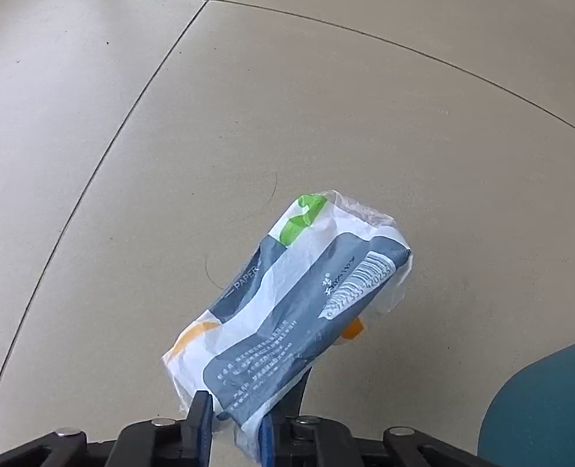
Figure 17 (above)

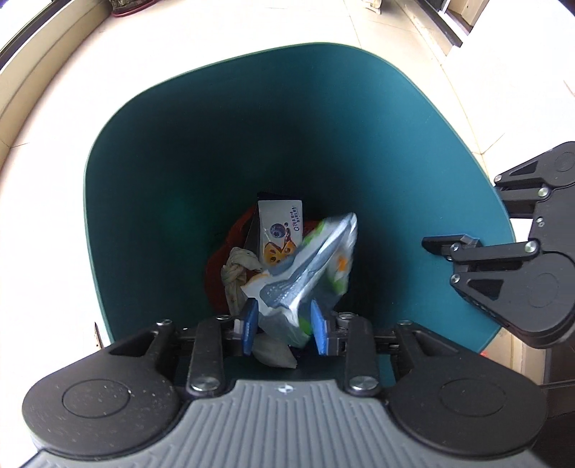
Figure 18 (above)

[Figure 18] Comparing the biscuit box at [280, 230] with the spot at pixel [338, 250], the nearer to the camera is the spot at pixel [338, 250].
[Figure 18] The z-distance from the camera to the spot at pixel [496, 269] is 111 millimeters.
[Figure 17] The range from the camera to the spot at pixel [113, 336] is 217 millimeters.
